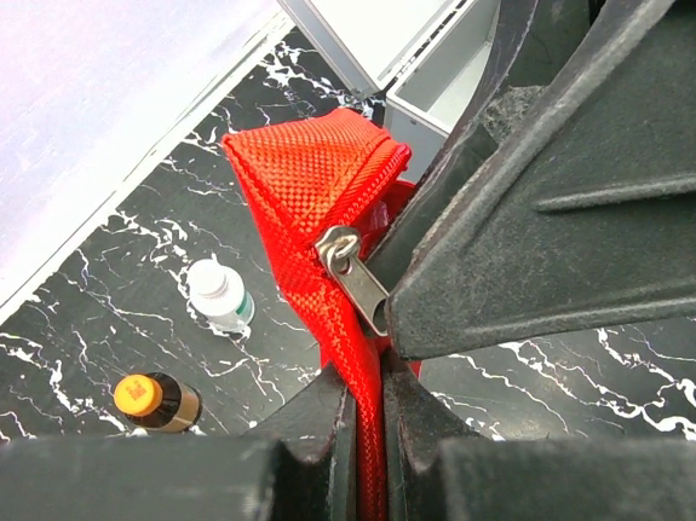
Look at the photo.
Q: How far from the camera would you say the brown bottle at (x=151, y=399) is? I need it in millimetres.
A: 343 millimetres
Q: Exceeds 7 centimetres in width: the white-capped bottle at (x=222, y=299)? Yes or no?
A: no
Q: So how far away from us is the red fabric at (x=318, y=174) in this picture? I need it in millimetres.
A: 99 millimetres
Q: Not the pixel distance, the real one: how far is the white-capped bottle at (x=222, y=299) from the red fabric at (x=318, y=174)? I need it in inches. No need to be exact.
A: 13 inches
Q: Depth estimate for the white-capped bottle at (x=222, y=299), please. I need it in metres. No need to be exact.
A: 0.40 metres
